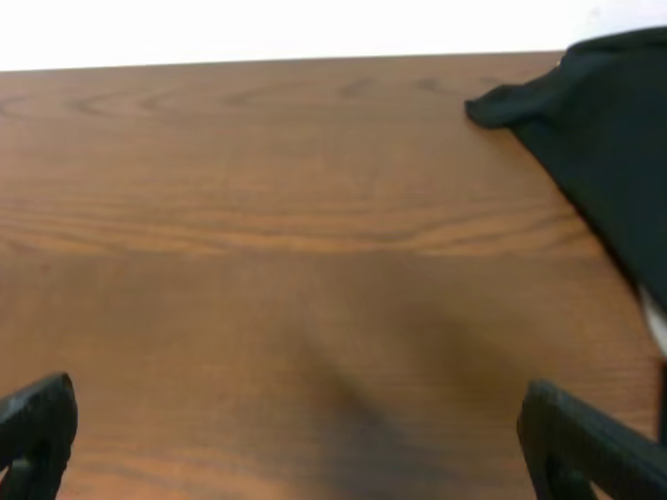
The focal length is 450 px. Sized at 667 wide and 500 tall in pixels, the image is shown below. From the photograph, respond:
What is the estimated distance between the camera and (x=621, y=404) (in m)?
0.275

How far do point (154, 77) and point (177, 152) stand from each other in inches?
7.11

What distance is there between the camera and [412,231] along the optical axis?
0.373m

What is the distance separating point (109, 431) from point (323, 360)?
13.8 cm

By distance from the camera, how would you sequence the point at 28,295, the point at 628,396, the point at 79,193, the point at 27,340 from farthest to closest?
the point at 79,193 > the point at 28,295 > the point at 27,340 > the point at 628,396

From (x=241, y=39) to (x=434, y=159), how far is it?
317mm

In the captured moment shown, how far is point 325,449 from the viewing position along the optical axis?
10.10 inches

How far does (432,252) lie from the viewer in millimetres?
357

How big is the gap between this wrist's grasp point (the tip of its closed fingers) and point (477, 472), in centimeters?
19.6

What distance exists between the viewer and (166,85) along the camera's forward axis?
54.9 cm

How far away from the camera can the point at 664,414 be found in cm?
27.2

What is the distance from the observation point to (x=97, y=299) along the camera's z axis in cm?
32.6

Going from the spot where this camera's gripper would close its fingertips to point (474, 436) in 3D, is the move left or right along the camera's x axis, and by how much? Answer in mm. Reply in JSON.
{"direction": "right", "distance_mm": 87}

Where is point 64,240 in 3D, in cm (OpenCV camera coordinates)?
(-23.1, -0.8, 36.8)

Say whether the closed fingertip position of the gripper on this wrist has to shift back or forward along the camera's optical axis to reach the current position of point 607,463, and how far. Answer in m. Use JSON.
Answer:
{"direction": "back", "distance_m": 0.021}

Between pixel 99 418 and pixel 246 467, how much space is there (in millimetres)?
99

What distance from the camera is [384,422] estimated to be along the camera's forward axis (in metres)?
0.267

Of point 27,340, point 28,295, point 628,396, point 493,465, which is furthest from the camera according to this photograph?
point 28,295

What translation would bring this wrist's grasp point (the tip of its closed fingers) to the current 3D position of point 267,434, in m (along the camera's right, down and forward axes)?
(-0.031, 0.074, 0.167)

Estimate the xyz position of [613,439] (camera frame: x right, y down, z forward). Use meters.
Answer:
(0.044, 0.030, 0.074)

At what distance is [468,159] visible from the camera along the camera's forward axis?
0.436 meters

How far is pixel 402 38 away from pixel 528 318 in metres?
0.408

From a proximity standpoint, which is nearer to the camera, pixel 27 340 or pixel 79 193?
pixel 27 340

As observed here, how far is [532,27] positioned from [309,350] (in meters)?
0.499

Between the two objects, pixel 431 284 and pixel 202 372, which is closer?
pixel 202 372

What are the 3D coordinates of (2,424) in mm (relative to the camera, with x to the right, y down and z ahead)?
(-53, 28, 68)

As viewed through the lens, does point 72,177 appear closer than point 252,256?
No
